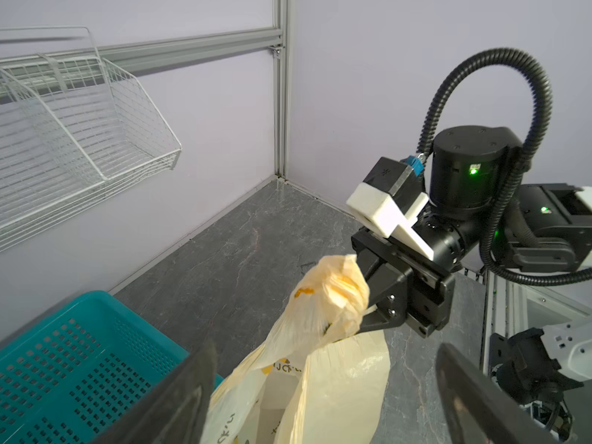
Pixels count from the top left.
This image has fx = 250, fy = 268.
- How far away from the viewer does the teal perforated basket @ (56, 365) sit in millimeters?
- about 433 mm
- Which is nearer to the camera, would you say: the point at (112, 61) or the point at (210, 145)?
- the point at (112, 61)
- Range to the point at (393, 212) in millimeters?
- about 170 mm
- Estimate depth: the point at (164, 86). I need it in millimeters.
- about 512 mm
- Looking at this photo, what's the depth of the point at (408, 44) in millimeters?
- about 526 mm
